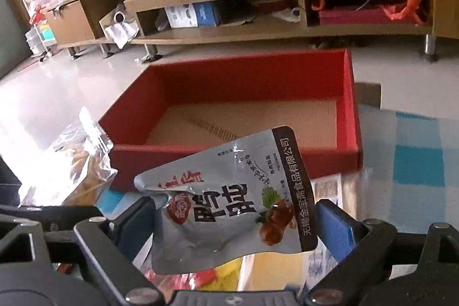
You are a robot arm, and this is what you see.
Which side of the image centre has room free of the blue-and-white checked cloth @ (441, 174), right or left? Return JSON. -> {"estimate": "left"}
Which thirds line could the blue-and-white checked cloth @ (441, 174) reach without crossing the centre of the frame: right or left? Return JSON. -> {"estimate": "right"}
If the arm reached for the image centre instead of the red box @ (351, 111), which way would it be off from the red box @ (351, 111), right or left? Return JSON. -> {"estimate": "left"}
